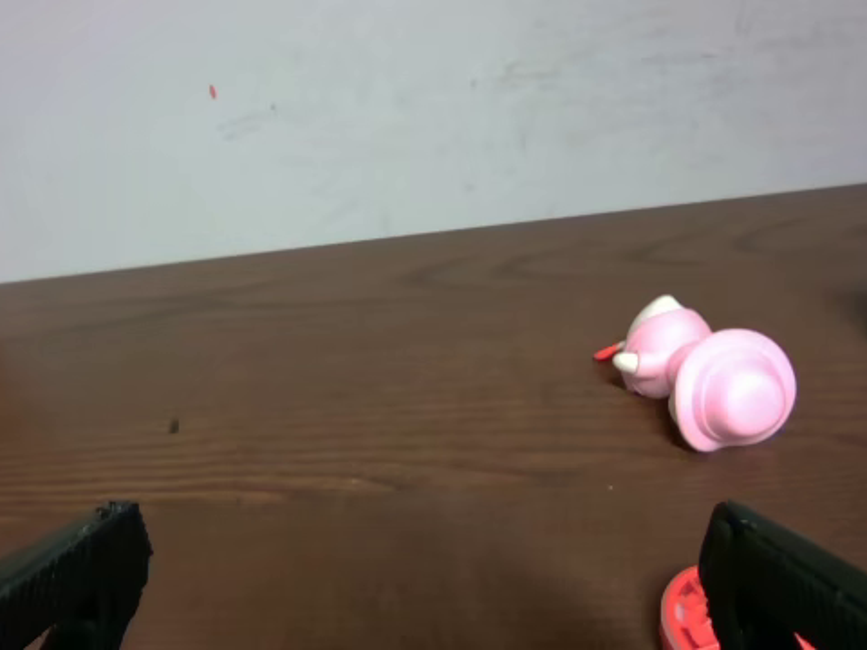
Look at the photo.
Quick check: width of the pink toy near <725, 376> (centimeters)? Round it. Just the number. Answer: 5
